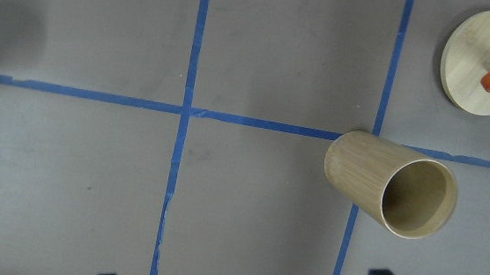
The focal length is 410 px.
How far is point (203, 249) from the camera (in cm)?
51.4
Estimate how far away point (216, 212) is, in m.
0.51
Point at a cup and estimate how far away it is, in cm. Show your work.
Position in the image: (404, 189)
Edge pixels: (327, 153), (451, 215)
Size in pixels = √((451 - 327)² + (215 - 153)²) = 139 px
Physical size ≈ 14.6 cm
Depth = focal length × physical size / size in pixels = 410 × 14.6 / 139 = 43.1 cm
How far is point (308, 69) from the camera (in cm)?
48.2
